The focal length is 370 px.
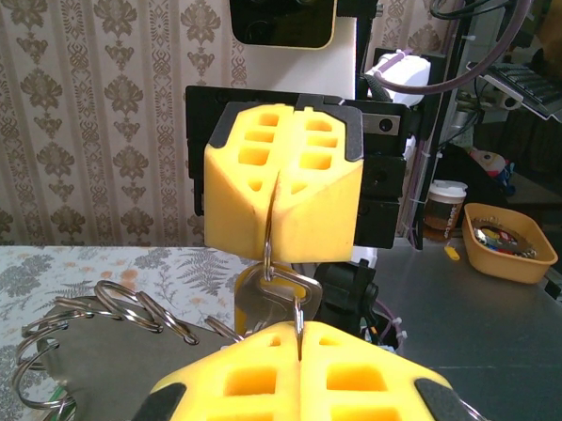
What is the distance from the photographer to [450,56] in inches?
26.60

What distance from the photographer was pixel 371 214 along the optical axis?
0.167m

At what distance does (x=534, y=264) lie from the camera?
2.307 ft

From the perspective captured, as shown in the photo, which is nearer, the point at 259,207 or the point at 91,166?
the point at 259,207

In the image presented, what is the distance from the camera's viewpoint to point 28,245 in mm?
733

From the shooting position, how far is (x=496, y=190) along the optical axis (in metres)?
1.146

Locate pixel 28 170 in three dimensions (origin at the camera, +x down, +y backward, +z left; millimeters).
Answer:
(-79, -732, 498)

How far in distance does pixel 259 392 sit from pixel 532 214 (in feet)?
4.609

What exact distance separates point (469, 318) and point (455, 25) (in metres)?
0.536

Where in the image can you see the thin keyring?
[268, 234]

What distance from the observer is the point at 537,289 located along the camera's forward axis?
2.381 feet

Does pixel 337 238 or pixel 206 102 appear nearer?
pixel 337 238

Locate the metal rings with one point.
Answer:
(129, 315)

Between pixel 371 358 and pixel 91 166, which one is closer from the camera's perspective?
pixel 371 358

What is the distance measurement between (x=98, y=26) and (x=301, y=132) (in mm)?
665

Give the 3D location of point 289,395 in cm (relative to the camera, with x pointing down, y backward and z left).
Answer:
(3.1, -6.1, -0.1)

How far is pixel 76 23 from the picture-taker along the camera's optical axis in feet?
2.047

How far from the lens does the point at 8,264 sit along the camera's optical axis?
0.679 metres

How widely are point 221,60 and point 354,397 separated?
2.289 feet
